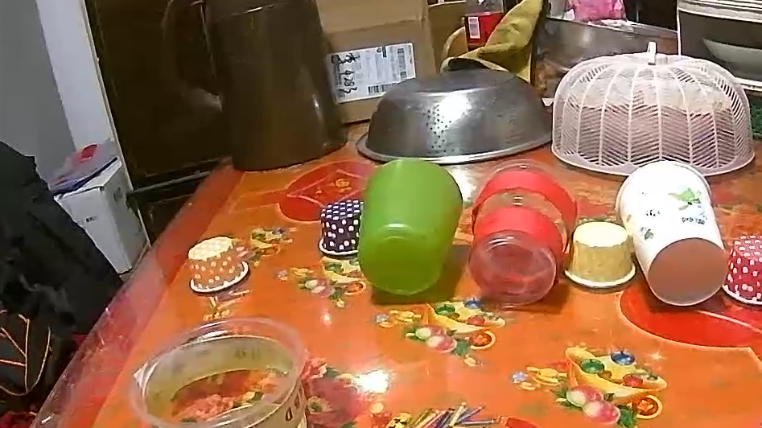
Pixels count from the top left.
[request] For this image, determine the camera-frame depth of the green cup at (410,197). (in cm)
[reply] 39.2 centimetres
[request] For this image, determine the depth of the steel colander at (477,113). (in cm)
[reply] 63.9 centimetres
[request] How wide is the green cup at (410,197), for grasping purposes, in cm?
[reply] 6.2 centimetres
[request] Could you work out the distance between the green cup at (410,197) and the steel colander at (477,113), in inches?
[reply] 11.5 inches
